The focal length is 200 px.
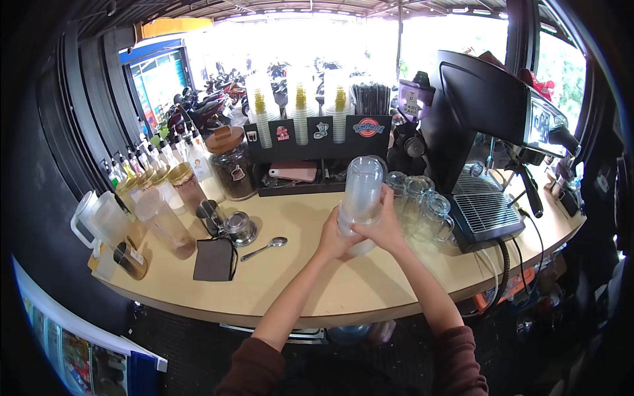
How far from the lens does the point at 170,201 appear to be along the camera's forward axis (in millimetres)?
601

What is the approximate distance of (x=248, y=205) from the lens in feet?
2.033

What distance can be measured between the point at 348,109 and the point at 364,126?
65mm

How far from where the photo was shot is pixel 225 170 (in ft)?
1.787

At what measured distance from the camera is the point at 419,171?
21.47 inches

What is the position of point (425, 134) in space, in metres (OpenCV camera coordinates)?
(0.320, -0.215, 0.534)

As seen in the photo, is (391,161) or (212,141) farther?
(391,161)

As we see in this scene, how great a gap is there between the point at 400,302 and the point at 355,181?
0.290m

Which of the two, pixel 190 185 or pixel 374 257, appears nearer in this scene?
pixel 374 257

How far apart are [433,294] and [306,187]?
45.4 centimetres

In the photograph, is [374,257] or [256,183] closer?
[374,257]

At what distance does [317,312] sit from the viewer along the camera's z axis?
0.398m

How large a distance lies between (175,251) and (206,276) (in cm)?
12.4

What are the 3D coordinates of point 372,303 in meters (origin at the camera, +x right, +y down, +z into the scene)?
(0.114, 0.218, 0.401)

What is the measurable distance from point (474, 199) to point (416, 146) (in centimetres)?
23.8

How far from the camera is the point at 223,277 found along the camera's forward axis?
443 mm

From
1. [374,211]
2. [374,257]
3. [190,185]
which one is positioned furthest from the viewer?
[190,185]

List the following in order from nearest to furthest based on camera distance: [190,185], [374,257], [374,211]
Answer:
[374,211] < [374,257] < [190,185]

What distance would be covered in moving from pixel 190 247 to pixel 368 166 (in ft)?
1.711

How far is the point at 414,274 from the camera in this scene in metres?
0.331

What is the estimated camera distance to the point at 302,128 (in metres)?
0.541

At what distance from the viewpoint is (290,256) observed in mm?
493

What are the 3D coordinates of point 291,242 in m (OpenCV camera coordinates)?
(-0.076, 0.100, 0.521)
